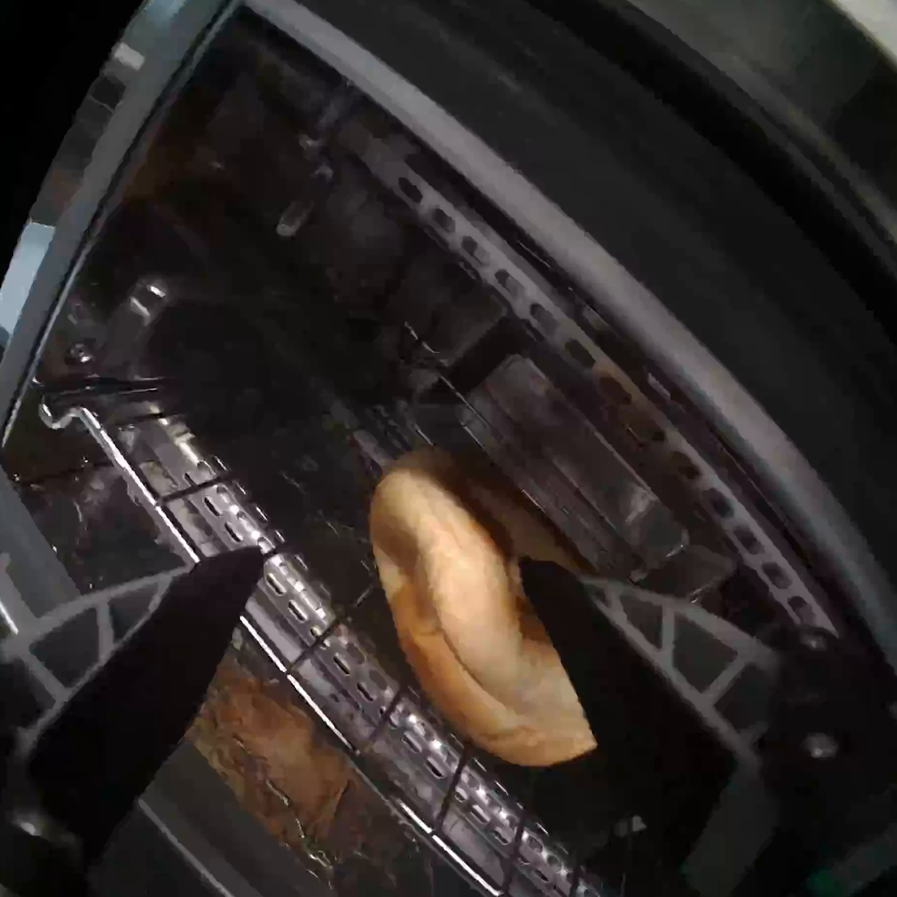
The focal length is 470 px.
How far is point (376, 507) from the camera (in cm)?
14.1
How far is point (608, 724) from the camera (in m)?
0.075
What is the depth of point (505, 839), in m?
0.175
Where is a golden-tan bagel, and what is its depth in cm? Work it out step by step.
Location: (451, 533)
Edges: (441, 452), (540, 765)
Span in pixels = sqrt((540 - 441)**2 + (765 - 452)**2) = 328 px
Physical span ~ 9.2 cm
Distance from the camera = focal length * physical span / span in pixels = 470 * 9.2 / 328 = 13.2 cm
